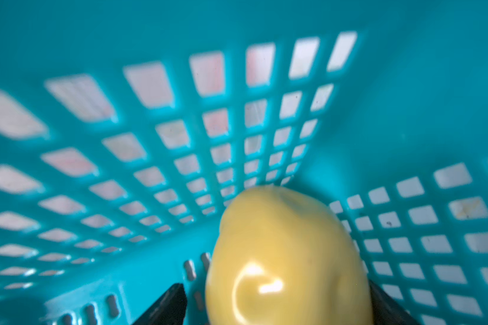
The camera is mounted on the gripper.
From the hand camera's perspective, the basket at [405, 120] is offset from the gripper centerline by 73 millimeters up.
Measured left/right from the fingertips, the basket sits 47 millimeters right.
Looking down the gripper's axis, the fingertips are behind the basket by 6 millimeters.
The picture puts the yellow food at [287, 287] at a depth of 65 millimeters.
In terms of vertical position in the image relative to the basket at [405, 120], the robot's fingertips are further down.
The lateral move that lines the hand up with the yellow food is 7 millimeters right.
